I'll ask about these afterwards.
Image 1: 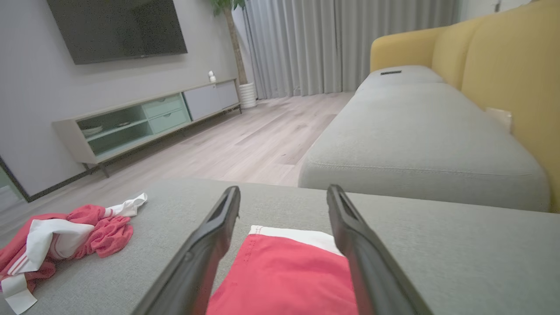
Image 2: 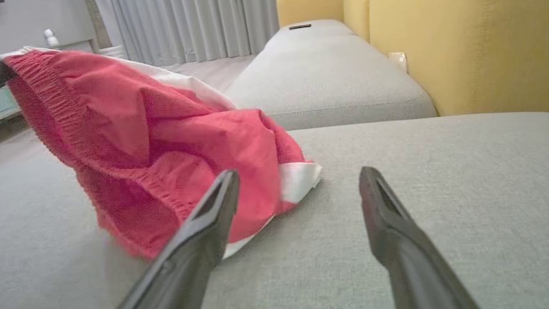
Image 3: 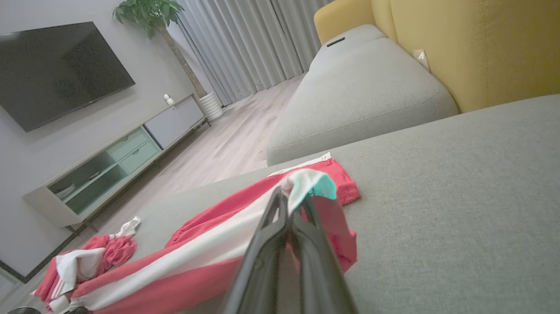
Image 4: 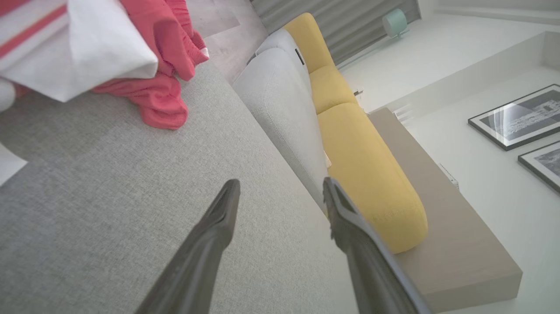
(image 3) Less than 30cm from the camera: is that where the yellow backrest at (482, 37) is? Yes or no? no
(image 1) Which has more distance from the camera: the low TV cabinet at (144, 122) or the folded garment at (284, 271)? The low TV cabinet lies farther out.
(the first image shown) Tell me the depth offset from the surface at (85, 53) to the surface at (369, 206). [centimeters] Approximately -140.7cm.
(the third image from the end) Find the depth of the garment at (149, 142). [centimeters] 24.7cm.
